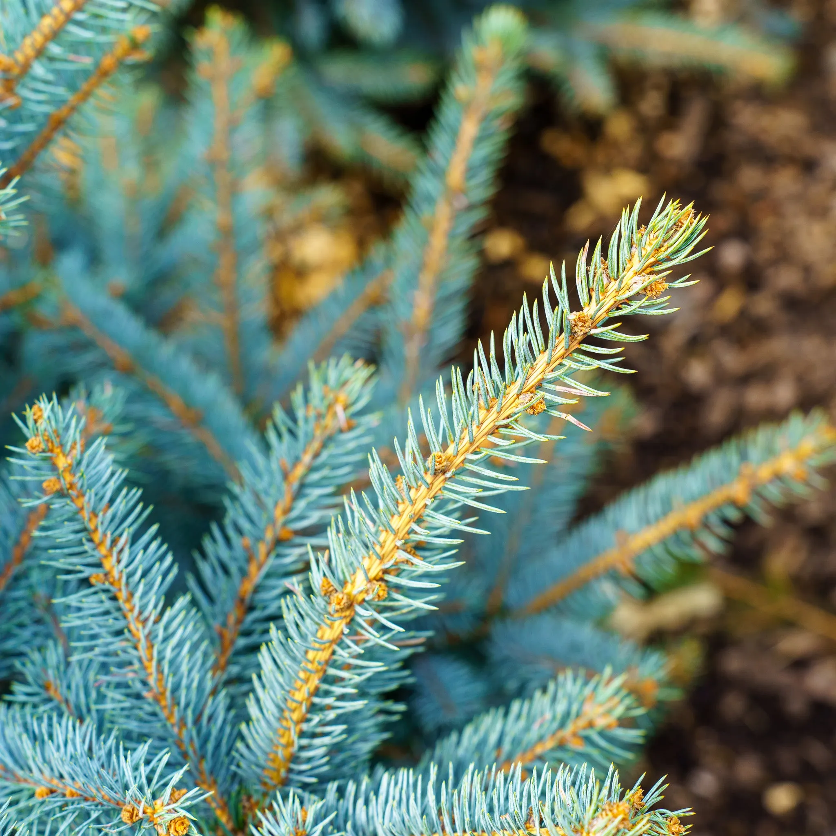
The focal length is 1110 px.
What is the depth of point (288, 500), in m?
0.286
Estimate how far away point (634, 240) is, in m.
0.212
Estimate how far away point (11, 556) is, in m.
0.290
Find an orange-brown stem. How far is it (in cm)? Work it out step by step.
Pixel: (421, 501)
Endpoints: (262, 785), (688, 216)
Apparent size = √((688 − 262)² + (785 − 216)²) = 711 px
True size ≈ 14.5 cm
Depth = focal length × true size ÷ apparent size = 1110 × 14.5 ÷ 711 = 22.6 cm
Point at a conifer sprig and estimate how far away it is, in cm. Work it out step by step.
Pixel: (430, 479)
Endpoints: (246, 763), (672, 203)
Apparent size = √((672 − 246)² + (763 − 203)²) = 704 px
True size ≈ 14.5 cm
Depth = focal length × true size ÷ apparent size = 1110 × 14.5 ÷ 704 = 22.9 cm
